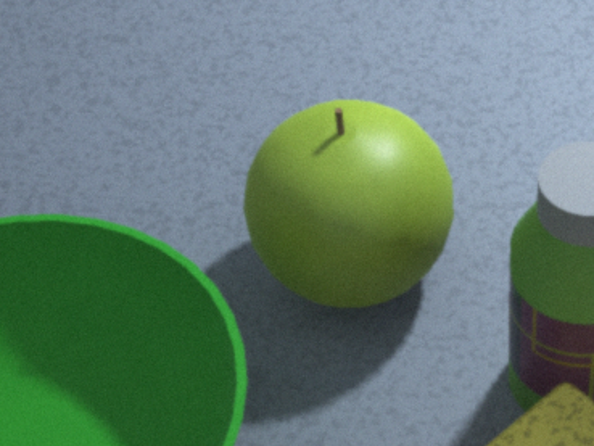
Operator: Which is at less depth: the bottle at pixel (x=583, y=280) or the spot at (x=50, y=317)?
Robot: The bottle at pixel (x=583, y=280)
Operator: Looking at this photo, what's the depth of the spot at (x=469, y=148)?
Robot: ~53.3 cm
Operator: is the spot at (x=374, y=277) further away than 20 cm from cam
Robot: Yes
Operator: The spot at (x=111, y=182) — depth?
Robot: ~54.2 cm
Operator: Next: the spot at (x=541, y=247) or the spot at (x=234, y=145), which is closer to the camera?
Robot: The spot at (x=541, y=247)
